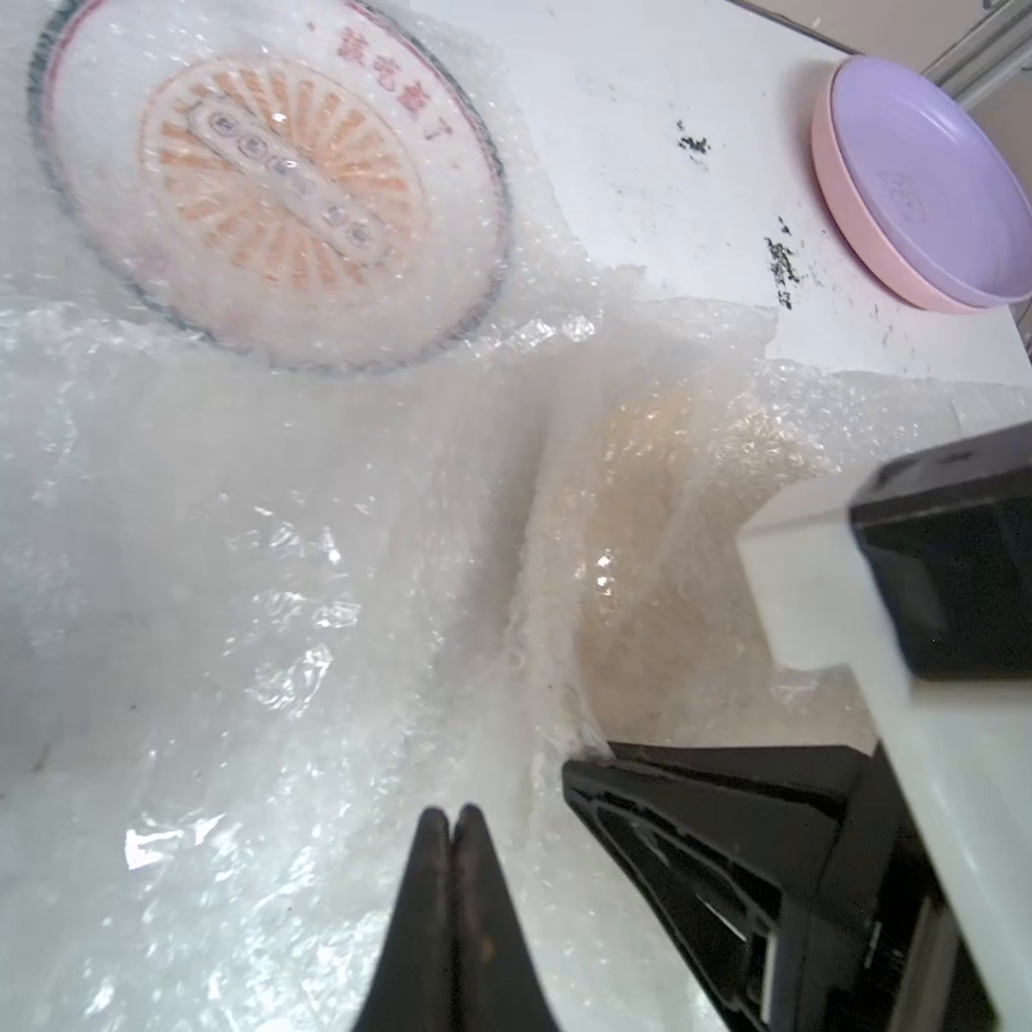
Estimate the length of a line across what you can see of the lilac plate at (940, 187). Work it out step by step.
Physical span ≈ 19.7 cm
Opposite edges: (852, 59), (1014, 301)
Apparent span = sqrt((1014 - 852)^2 + (301 - 59)^2) = 291 px
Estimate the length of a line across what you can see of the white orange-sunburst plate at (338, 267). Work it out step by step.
Physical span ≈ 17.6 cm
Opposite edges: (57, 184), (505, 184)
Apparent span = 505 - 57 = 448 px
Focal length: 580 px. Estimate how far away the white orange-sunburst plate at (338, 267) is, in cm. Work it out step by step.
Depth = focal length * physical span / apparent span = 580 * 17.6 / 448 = 22.8 cm
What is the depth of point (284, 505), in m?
0.20
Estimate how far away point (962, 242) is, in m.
0.44
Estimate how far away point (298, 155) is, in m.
0.24
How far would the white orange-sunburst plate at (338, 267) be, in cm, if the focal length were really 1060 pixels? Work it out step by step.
Depth = focal length * physical span / apparent span = 1060 * 17.6 / 448 = 41.6 cm
